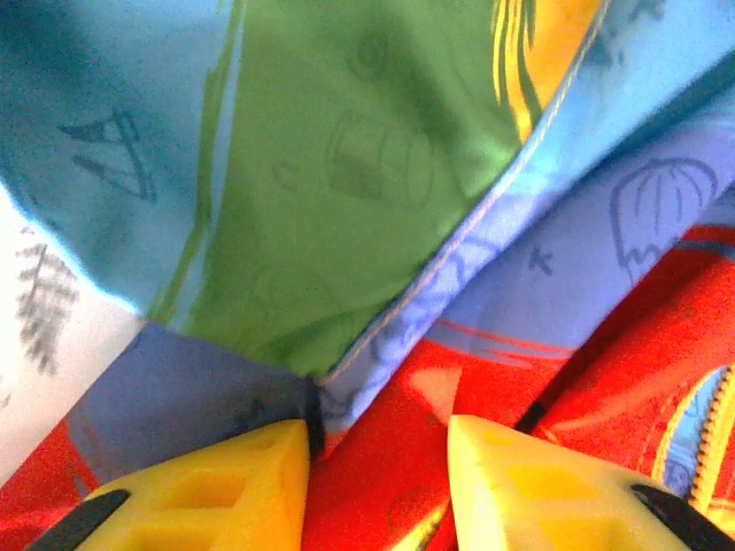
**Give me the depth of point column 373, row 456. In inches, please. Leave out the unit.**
4

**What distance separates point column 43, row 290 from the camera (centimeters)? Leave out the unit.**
8

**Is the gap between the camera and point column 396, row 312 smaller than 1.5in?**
nope

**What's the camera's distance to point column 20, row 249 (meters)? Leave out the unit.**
0.08

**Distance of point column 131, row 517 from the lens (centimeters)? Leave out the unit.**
6

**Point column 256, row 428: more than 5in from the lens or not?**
nope

